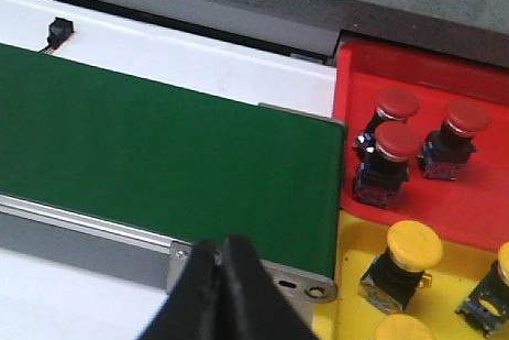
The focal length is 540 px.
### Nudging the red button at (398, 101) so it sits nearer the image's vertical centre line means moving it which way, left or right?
left

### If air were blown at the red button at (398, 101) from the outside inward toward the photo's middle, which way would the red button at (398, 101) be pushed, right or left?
left

